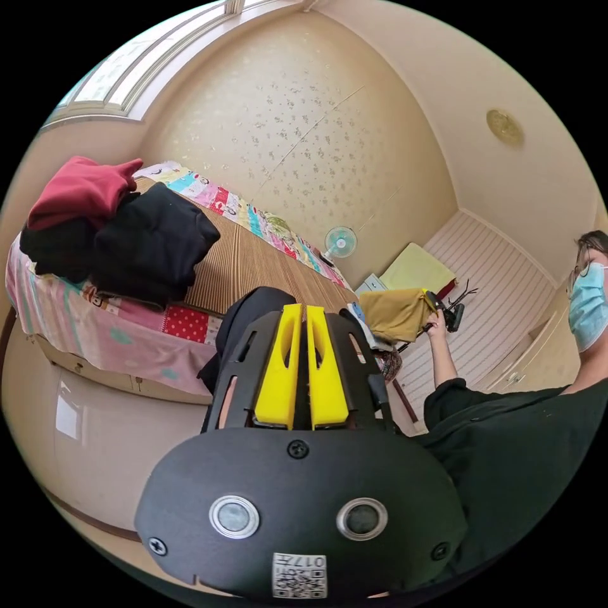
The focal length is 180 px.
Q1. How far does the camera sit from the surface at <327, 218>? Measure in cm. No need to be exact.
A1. 238 centimetres

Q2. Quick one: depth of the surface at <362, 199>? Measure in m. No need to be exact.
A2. 2.29 metres

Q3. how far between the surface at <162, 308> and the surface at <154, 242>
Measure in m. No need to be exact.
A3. 0.18 metres

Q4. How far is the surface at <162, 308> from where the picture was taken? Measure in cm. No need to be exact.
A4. 40 centimetres

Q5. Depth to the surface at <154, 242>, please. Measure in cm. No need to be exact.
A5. 30 centimetres

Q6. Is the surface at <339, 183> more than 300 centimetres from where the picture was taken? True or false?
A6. False

